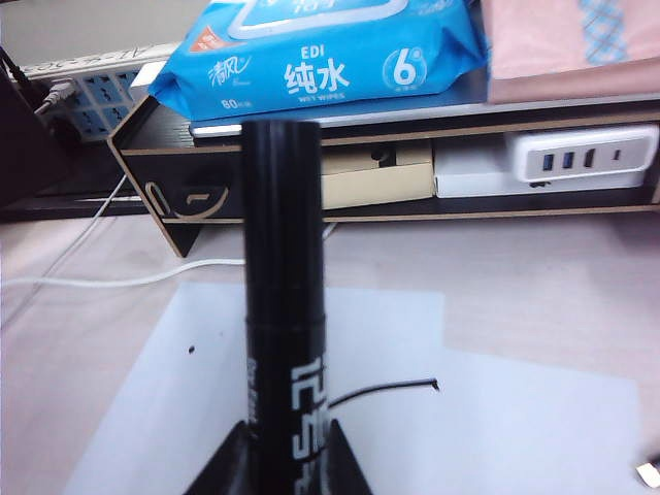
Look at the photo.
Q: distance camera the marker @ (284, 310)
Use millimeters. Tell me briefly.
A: From the viewpoint of this photo, the marker @ (284, 310) is 84 millimeters away.
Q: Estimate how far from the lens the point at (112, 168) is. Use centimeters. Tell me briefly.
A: Seen from the camera, the point at (112, 168) lies at a depth of 53.5 centimeters.
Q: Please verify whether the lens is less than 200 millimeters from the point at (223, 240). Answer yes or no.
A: No.
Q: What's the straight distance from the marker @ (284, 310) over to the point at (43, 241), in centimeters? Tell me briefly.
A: Measured in 3D, the distance from the marker @ (284, 310) to the point at (43, 241) is 47.2 centimeters.
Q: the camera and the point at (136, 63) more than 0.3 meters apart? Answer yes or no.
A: Yes.
